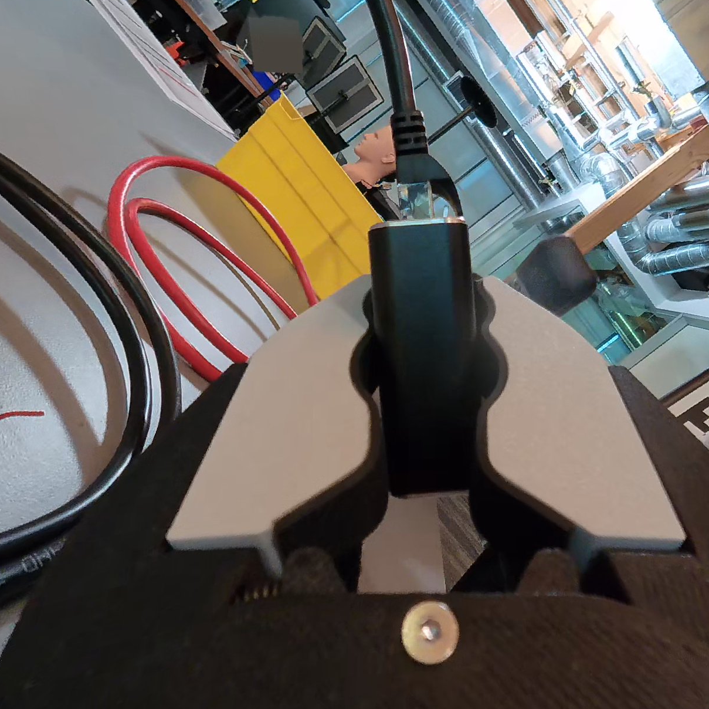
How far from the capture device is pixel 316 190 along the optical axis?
477 millimetres

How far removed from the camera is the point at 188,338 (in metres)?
0.231

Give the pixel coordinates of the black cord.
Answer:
[131, 326]

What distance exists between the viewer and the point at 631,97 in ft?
11.467

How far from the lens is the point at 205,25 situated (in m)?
2.547

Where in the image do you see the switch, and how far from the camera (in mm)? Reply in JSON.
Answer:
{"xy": [419, 357], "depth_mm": 98}

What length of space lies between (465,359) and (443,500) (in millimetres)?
460

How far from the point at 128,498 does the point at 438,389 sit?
55mm

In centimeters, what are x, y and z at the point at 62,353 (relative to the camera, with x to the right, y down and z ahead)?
(-8.6, -0.2, 16.3)

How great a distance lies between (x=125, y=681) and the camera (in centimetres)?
5.5

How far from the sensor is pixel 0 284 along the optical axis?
16.1 centimetres

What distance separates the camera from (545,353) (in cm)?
9.0

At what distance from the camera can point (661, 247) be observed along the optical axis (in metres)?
3.808

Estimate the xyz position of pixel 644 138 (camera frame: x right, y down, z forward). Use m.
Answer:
(1.966, -1.472, 2.779)

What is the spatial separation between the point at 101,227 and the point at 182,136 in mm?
287

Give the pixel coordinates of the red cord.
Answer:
[211,238]
